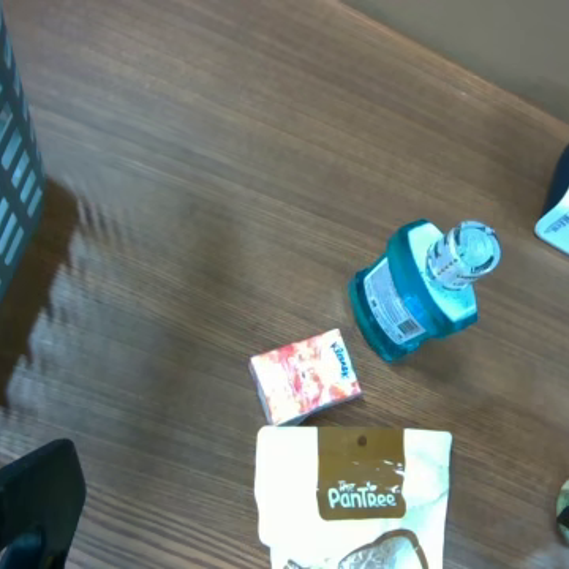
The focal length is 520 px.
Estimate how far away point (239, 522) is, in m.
0.367
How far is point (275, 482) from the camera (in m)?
0.356
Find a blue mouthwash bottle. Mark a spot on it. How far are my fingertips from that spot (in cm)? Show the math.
Where the fingertips would meet: pixel (337, 466), depth: about 9.5 cm
Blue mouthwash bottle: pixel (410, 291), depth: about 32.2 cm
Ahead = object depth - fingertip depth = 32.2 - 9.5 = 22.7 cm
Right of the fingertips: about 4.3 cm
Down from the fingertips: about -3.0 cm
Distance = sqrt(ahead^2 + right^2 + down^2) = sqrt(22.7^2 + 4.3^2 + (-3.0)^2) = 23.3 cm
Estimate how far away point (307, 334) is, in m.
0.421
